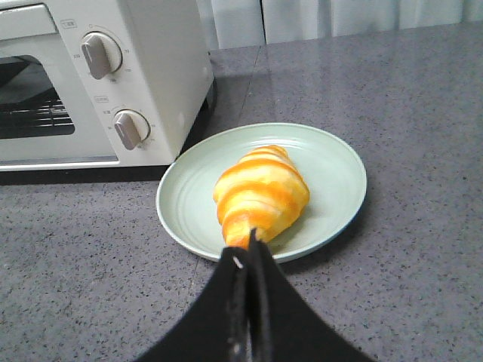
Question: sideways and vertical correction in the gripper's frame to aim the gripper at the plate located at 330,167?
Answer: 3.4 inches to the right / 2.2 inches down

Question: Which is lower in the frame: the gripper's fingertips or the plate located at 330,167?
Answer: The gripper's fingertips

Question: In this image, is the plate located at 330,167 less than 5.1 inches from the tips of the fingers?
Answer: Nope

